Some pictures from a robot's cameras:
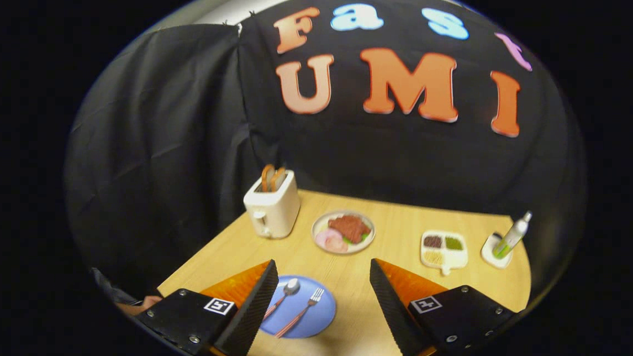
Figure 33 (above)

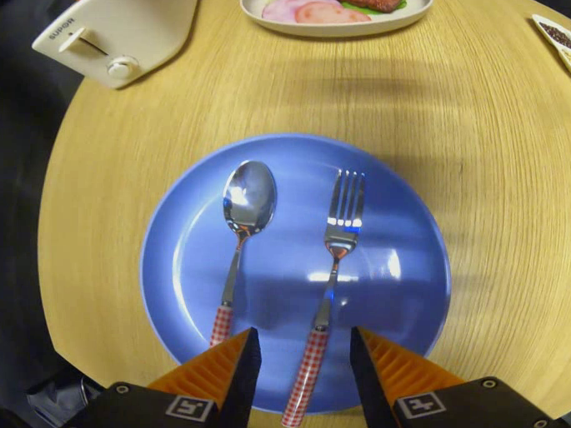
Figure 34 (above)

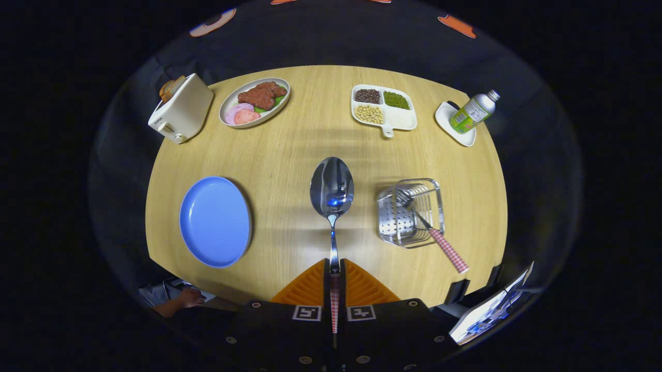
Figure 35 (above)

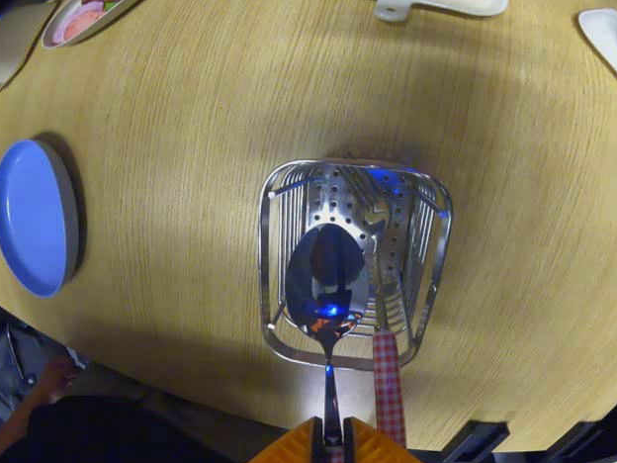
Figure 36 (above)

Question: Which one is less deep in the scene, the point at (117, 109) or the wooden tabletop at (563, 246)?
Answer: the wooden tabletop at (563, 246)

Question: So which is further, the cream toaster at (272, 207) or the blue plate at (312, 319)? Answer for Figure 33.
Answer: the cream toaster

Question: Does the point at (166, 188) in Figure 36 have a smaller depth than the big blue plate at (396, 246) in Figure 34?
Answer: no

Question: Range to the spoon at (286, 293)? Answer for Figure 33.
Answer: about 342 mm

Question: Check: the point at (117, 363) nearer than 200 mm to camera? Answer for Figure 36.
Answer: no

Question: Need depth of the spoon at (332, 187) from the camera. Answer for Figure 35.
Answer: about 152 mm

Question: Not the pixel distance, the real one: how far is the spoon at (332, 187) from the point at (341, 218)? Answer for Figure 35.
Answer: about 159 mm

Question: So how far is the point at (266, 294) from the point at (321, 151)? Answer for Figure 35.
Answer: about 359 mm

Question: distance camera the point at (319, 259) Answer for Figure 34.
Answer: about 180 mm

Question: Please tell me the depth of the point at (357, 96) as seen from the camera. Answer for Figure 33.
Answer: about 630 mm

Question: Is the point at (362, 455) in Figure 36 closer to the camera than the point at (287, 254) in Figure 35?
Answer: yes

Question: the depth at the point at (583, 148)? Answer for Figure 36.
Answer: about 167 mm

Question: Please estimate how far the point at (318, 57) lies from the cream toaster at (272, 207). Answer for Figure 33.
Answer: about 704 mm

